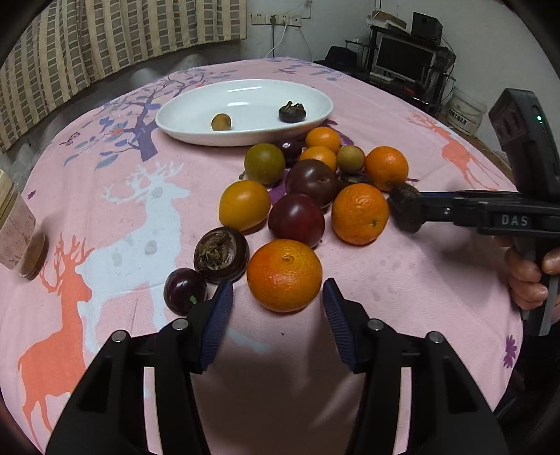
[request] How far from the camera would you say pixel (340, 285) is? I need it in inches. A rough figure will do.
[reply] 5
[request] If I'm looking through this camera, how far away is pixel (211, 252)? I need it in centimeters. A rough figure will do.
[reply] 13
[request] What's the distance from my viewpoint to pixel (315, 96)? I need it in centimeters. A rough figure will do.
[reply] 30
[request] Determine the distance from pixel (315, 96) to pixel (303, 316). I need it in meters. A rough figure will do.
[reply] 0.33
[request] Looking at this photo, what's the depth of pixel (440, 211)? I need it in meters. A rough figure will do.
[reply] 0.12
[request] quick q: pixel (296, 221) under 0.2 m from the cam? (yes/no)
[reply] yes
